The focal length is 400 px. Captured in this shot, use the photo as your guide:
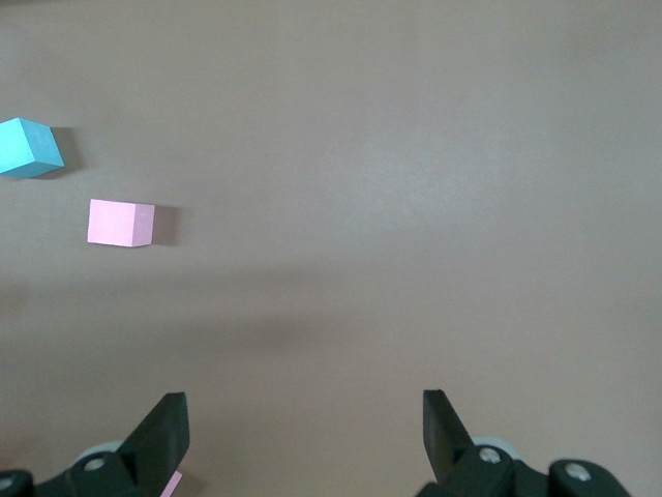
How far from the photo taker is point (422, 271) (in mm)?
594

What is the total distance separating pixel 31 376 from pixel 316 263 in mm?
477

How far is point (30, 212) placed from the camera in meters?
0.598

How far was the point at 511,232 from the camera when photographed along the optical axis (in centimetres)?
58.7

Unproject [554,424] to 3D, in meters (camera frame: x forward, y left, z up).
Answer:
(0.608, -0.339, -0.266)

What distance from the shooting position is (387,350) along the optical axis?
60.4 centimetres

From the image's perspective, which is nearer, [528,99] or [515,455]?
[528,99]

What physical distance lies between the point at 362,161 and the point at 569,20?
35.3cm

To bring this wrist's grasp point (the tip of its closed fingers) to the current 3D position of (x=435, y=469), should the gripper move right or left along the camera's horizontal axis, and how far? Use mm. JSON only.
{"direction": "right", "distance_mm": 45}

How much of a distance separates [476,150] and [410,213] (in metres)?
0.132

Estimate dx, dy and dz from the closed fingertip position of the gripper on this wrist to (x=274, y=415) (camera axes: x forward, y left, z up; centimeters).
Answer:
(45.1, 8.0, -19.5)

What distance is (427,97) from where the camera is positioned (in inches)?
22.61

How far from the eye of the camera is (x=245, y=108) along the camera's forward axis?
580mm

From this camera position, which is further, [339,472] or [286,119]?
[339,472]

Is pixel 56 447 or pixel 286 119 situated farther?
pixel 56 447

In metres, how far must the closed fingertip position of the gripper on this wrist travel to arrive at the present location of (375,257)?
0.439

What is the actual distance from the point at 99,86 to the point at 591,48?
0.711 meters

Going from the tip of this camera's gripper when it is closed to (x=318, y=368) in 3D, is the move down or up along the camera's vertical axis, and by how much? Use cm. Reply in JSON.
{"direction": "down", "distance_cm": 11.9}

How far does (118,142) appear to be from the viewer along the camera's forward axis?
0.587 metres

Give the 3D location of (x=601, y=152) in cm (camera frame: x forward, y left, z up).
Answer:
(57.5, -38.9, 14.1)

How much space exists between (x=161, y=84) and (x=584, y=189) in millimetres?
636

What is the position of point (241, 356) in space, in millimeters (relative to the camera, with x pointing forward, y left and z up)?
(609, 140, -162)

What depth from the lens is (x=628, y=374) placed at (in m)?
0.599

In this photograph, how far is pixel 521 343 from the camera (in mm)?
599

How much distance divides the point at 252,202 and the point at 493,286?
378 millimetres
